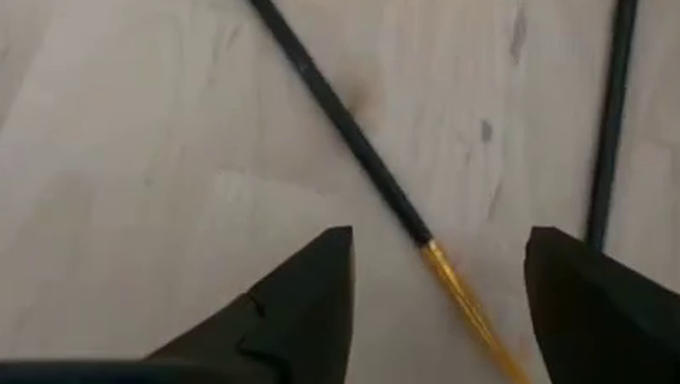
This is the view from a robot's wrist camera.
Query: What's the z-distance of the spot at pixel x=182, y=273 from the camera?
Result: Approx. 12 centimeters.
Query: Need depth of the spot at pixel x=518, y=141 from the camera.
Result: Approx. 13 centimeters.
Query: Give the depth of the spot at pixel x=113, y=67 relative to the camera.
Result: Approx. 13 centimeters.
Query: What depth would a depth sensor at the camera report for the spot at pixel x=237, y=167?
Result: Approx. 13 centimeters.
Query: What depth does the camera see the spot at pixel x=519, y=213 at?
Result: Approx. 13 centimeters.
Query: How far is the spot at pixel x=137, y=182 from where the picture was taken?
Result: Approx. 13 centimeters.
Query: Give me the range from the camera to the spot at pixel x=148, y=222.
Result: Approx. 12 centimeters.
